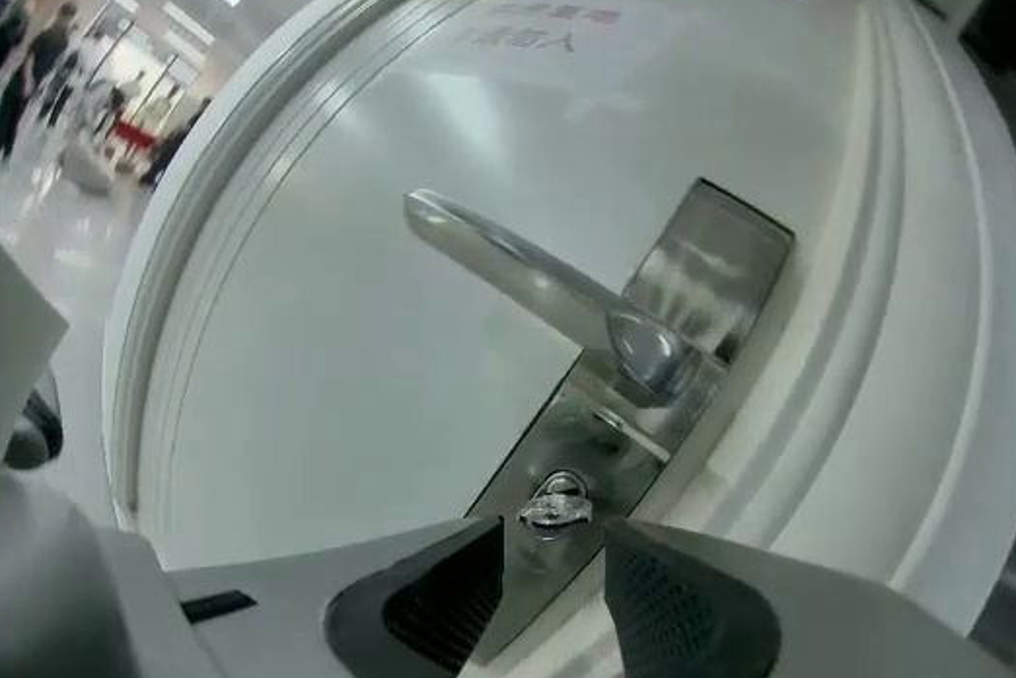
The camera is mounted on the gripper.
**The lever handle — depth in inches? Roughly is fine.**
3 inches.

